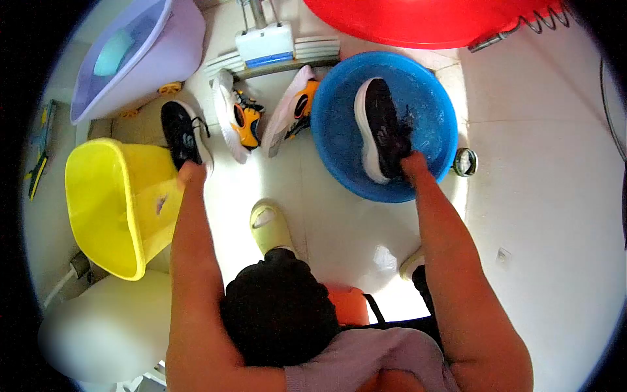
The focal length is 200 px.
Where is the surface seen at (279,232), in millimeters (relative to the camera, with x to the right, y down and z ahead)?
(-146, 78, 556)

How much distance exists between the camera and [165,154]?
1.248ft

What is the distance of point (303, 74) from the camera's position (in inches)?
16.36

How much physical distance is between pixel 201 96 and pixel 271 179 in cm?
35.6

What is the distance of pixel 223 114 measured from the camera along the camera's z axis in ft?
1.320

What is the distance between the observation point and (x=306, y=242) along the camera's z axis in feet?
2.033

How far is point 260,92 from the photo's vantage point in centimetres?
48.1

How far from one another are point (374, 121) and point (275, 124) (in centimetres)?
23.4

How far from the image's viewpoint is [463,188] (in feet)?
2.038

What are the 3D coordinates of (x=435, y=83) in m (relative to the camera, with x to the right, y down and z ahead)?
(0.287, -0.334, 0.424)

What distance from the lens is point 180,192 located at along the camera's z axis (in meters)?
0.375

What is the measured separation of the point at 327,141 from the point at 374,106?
0.150 m

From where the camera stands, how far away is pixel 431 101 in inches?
17.45

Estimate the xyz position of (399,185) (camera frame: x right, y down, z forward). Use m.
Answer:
(0.181, -0.052, 0.513)

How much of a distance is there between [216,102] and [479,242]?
900 millimetres

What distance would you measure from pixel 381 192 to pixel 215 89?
0.497 metres

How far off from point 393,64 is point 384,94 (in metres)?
0.103

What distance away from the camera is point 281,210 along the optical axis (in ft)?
1.885
